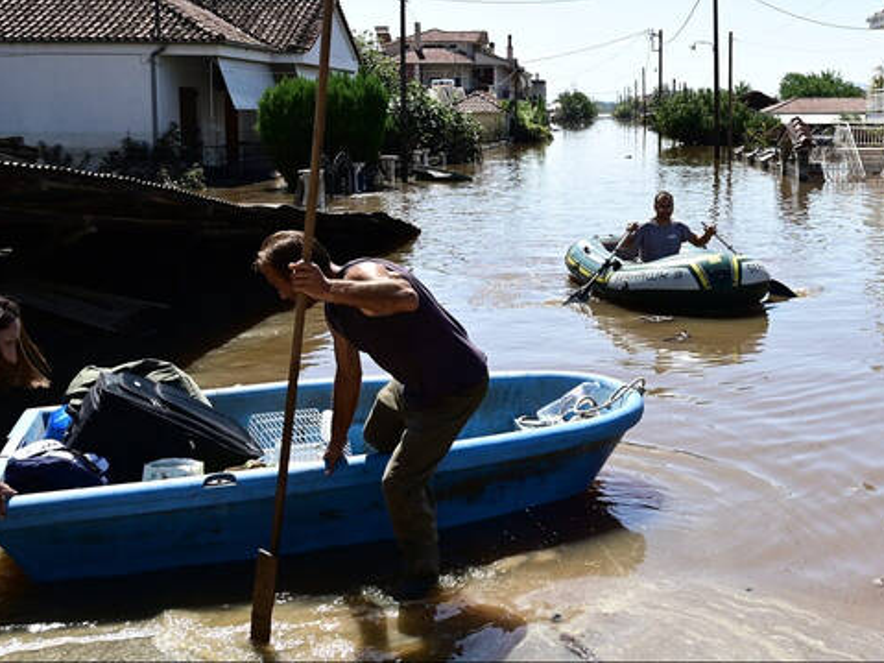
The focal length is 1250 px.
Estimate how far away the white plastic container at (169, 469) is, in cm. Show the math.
Opposite edges: (142, 472), (204, 466)
Actual size ≈ 31.6 cm
Size in pixels = √((204 − 142)² + (472 − 466)²) = 62 px
Distance from the camera = focal length × actual size ÷ size in pixels = 1250 × 31.6 ÷ 62 = 637.1 cm
